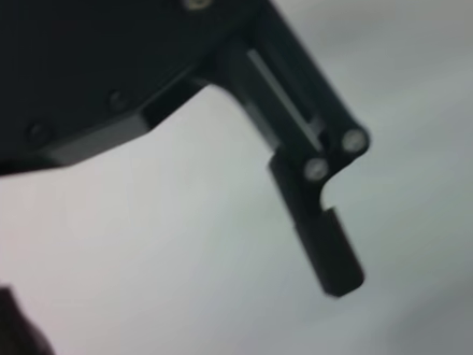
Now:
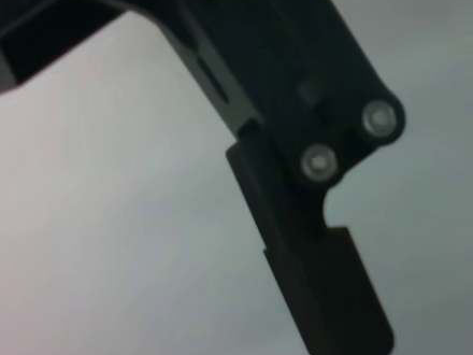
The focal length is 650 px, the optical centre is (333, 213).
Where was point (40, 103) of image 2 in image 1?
[159, 141]
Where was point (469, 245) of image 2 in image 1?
out of view
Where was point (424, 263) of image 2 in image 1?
[456, 251]
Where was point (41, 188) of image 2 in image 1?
[162, 206]
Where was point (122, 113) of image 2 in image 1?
[219, 145]
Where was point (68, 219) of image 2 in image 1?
[183, 229]
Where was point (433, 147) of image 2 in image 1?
[463, 158]
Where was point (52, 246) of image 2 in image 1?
[172, 249]
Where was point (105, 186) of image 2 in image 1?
[209, 202]
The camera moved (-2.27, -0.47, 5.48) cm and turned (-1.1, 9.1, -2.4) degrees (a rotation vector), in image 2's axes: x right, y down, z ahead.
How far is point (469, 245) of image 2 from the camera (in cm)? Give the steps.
Match in image 1: out of view, so can't triangulate
Estimated depth ≈ 21.3 cm
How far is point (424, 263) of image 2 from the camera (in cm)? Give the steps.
Match in image 1: (456, 251)
Lens distortion: small
With the camera's turn undone = (456, 251) rotated by (1.1, -9.1, 2.4) degrees = (350, 241)
Parallax in x = 350 − 424 = -74 px
Pixels from centre = 350 − 333 = 17 px
Depth = (focal length × move right − pixels from centre × move ahead) / parallax = (650 × (-2.27) − 17 × 5.48) / (-74) = (-1475.5 − 93.16) / (-74) = -1568.66 / (-74) = 21.2 cm
